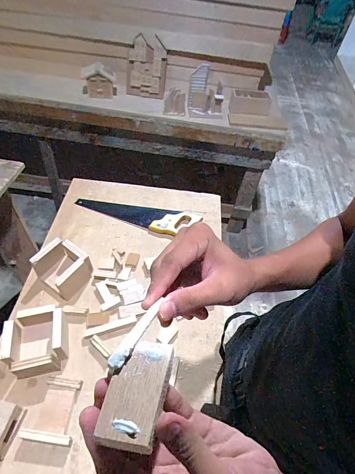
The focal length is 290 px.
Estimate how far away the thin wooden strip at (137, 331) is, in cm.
22.5
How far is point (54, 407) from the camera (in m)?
0.57
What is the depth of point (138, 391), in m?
0.19
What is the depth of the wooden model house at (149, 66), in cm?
142.2
